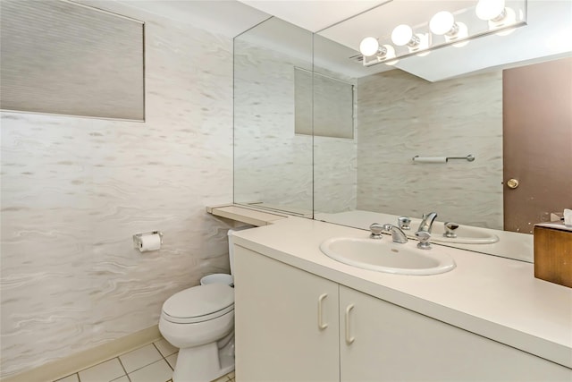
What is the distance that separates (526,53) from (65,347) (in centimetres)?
270

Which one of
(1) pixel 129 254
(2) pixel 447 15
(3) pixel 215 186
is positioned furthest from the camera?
(3) pixel 215 186

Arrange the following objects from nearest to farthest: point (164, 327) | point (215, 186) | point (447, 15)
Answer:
point (447, 15) → point (164, 327) → point (215, 186)

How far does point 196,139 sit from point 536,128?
194cm

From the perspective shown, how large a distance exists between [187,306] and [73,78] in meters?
1.45

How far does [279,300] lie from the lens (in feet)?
3.89

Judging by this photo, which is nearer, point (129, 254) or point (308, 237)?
point (308, 237)

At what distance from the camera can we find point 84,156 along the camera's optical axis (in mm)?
1662

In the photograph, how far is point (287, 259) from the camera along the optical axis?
1.15 m

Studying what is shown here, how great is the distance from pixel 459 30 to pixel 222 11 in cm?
146

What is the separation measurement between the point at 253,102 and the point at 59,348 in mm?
2041

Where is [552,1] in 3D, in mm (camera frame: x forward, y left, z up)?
(1045, -985, 699)

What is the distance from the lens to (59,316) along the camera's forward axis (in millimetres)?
1623

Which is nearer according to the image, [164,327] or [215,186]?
[164,327]

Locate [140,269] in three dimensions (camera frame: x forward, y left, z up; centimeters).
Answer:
(191, 98, -53)

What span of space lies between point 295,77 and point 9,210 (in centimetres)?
193

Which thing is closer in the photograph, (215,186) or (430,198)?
(430,198)

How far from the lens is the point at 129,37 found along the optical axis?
1.80 metres

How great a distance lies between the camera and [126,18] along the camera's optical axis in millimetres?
1780

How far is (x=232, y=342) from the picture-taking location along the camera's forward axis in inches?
71.4

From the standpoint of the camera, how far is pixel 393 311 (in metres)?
0.83

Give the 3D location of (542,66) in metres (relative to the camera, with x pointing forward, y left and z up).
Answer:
(1.06, -0.96, 0.46)

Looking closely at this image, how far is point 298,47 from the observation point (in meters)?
2.10
